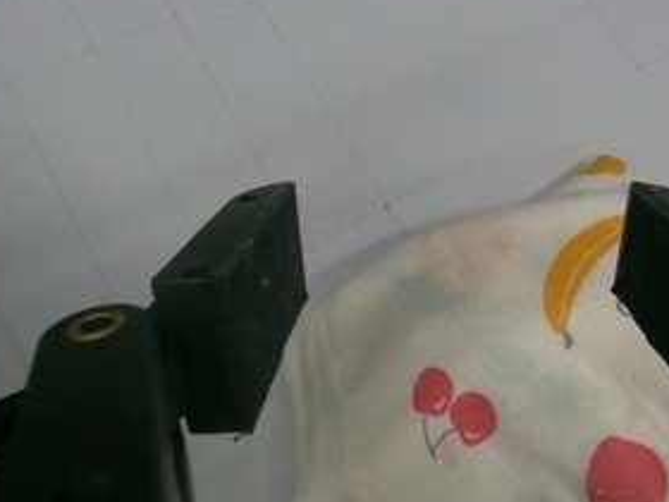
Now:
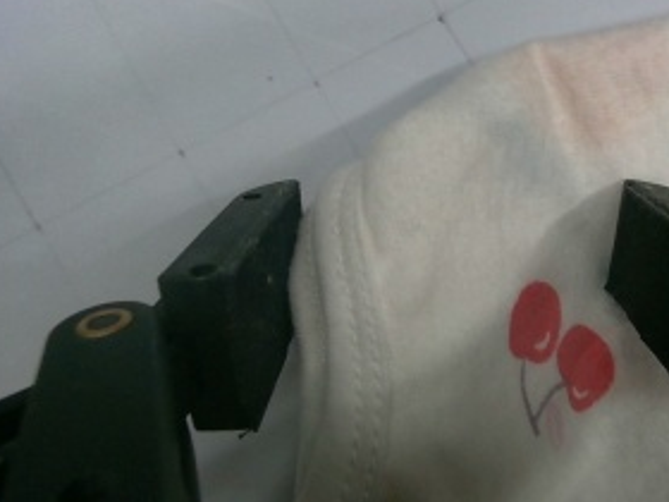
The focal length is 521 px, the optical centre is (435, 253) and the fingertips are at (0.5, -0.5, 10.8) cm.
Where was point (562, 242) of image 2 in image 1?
[452, 343]
